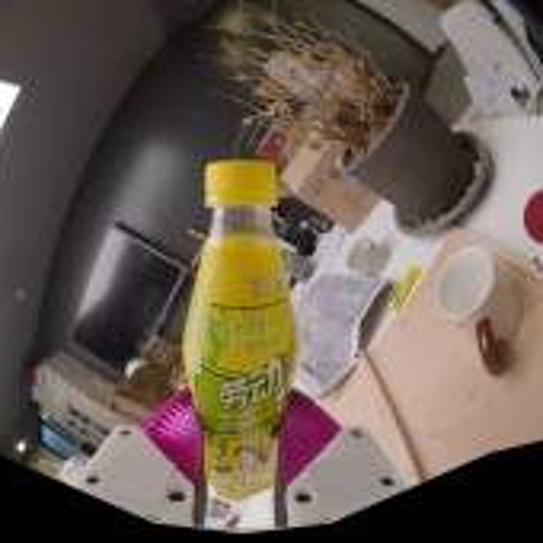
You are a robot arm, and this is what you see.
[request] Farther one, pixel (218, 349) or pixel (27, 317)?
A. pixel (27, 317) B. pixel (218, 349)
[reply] A
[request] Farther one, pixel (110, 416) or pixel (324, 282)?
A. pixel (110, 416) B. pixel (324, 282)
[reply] A
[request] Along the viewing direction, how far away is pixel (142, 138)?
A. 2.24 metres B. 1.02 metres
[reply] A
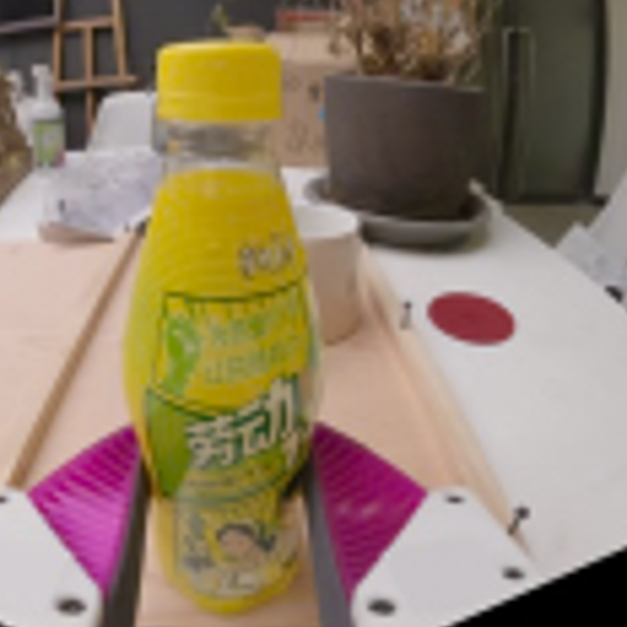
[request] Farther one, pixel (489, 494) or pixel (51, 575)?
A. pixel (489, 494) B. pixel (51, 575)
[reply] A
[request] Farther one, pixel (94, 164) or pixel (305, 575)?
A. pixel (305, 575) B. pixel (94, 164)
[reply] B
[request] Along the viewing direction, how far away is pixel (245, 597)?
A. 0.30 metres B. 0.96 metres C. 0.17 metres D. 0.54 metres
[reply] C
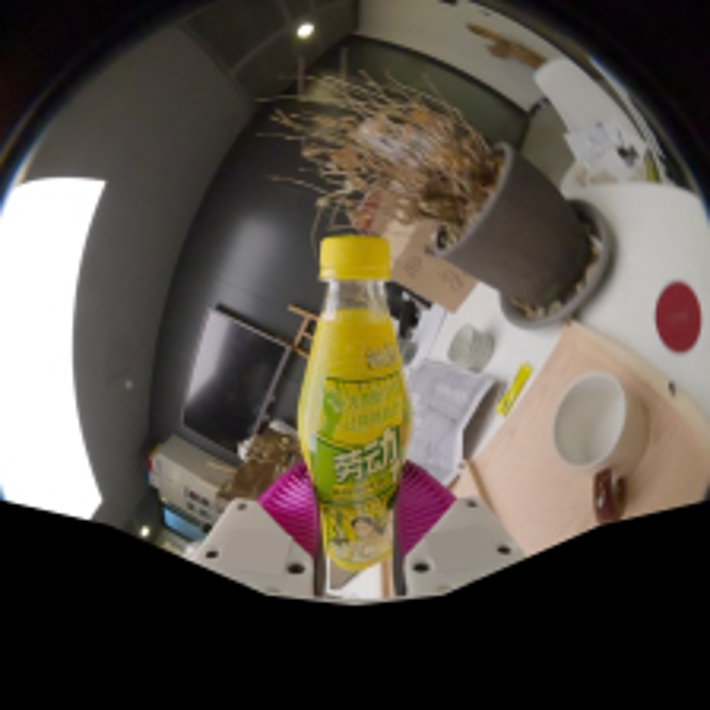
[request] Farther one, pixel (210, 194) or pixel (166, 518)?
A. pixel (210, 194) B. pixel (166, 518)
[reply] B
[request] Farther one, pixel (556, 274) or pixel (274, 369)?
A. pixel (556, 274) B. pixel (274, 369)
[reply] B
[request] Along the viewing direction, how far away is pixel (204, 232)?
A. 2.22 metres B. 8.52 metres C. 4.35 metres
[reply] A
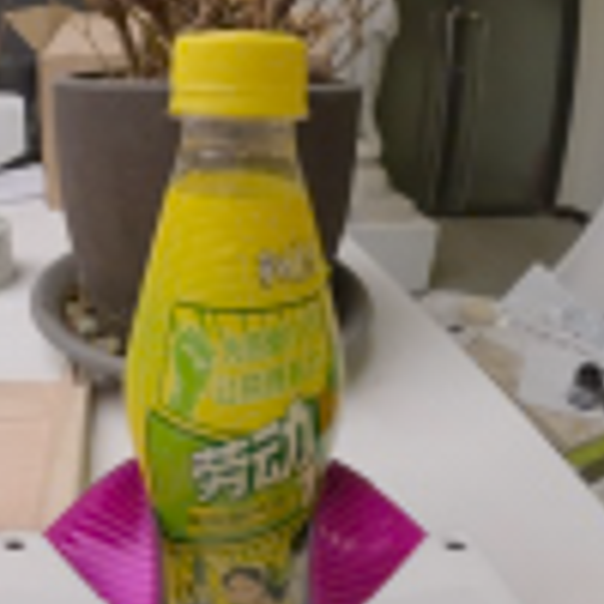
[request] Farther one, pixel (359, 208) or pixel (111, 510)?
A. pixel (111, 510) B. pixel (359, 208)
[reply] B
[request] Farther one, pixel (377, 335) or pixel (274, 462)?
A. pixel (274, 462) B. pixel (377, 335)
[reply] B
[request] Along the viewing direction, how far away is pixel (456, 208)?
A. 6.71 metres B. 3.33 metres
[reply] B
